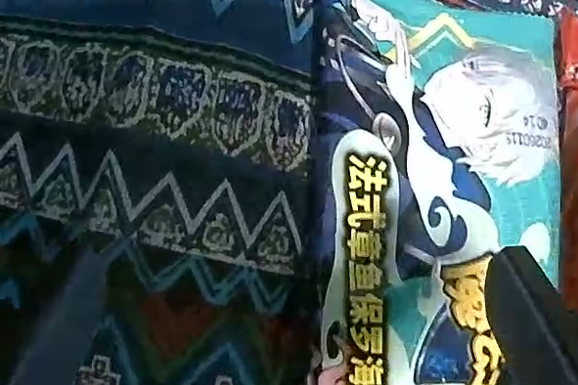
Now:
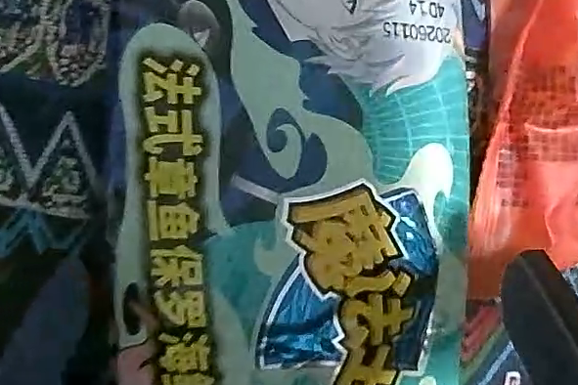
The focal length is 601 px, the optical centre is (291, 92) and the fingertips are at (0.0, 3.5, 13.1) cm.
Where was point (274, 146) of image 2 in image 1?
[432, 222]
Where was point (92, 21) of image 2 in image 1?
[297, 119]
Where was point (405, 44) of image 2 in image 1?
[520, 149]
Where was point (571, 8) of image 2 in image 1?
out of view
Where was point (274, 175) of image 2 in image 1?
[432, 244]
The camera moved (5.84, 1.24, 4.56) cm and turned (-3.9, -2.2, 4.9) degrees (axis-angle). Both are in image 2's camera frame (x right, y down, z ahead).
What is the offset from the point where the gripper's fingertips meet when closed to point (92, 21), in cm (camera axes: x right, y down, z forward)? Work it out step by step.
Match in image 1: (297, 119)
Lens distortion: small
Without the rotation = (297, 119) rotated by (3.9, 2.2, -4.9) degrees = (321, 77)
Disparity in x = 321 - 92 = 229 px
Pixels from centre = 321 - 291 = 30 px
Depth = (focal length * move right - pixels from centre * move ahead) / disparity = (601 * 5.84 - 30 * 4.56) / 229 = (3509.84 - 136.8) / 229 = 3373.04 / 229 = 14.7 cm
Right of the camera ≈ -5.1 cm
Down from the camera ≈ -1.8 cm
Offset = (right, down, depth) - fingertips = (-5.1, -1.8, 14.7) - (0.0, 3.5, 13.1) = (-5.1, -5.3, 1.6) cm
Between the fingers? no
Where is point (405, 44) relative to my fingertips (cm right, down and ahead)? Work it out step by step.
Match in image 1: (520, 149)
Lens distortion: too large to triangulate
Estimated depth ≈ 14.2 cm
Right of the camera = (x - centre x) * depth / focal length = (405 - 291) * 14.2 / 601 = 2.7 cm
Down from the camera = (y - centre y) * depth / focal length = (44 - 92) * 14.2 / 601 = -1.1 cm
Offset = (right, down, depth) - fingertips = (2.7, -1.1, 14.2) - (0.0, 3.5, 13.1) = (2.7, -4.6, 1.1) cm
Between the fingers? no
